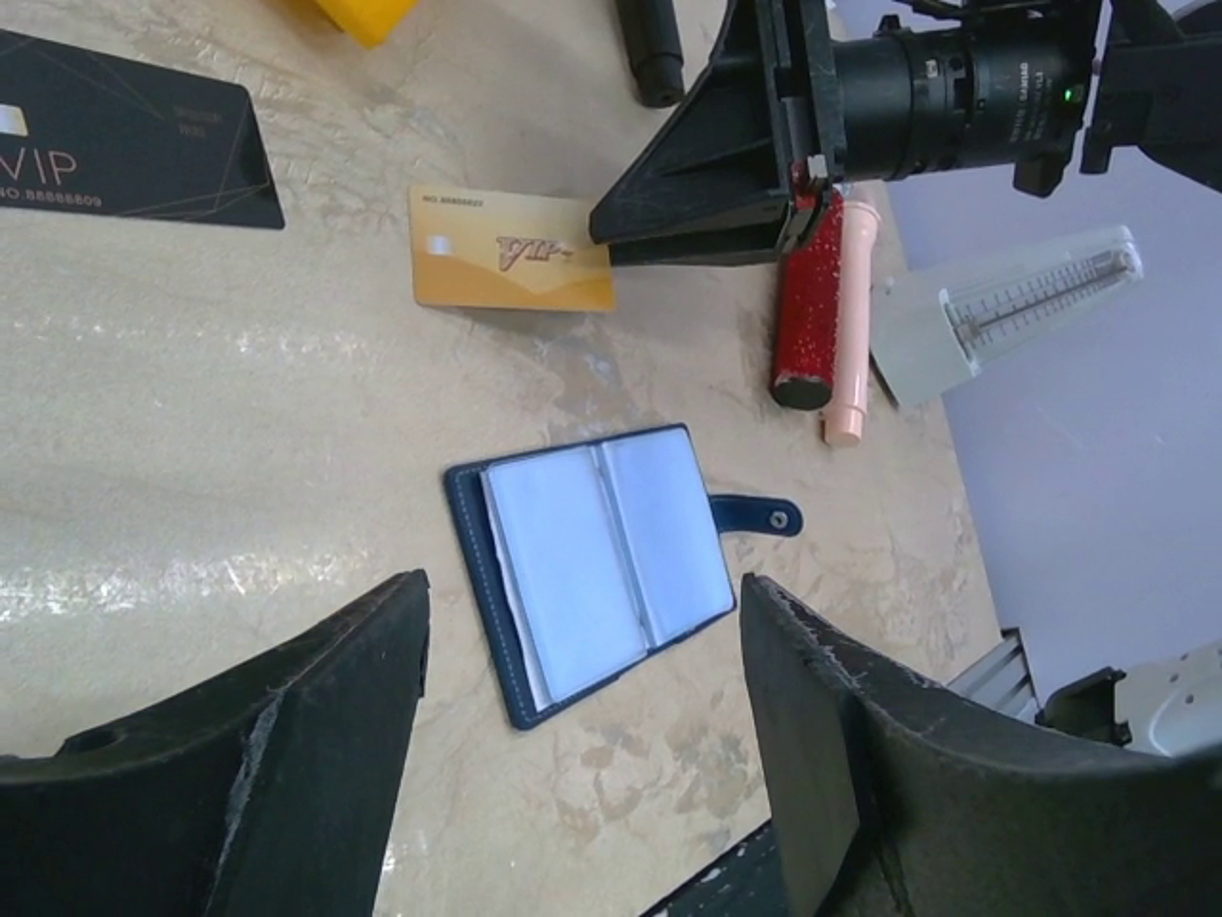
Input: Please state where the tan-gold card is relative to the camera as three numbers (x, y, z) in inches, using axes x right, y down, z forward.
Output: -2.3, -3.7, 12.7
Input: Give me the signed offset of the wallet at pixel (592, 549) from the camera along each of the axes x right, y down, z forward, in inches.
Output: -0.5, 1.4, 12.6
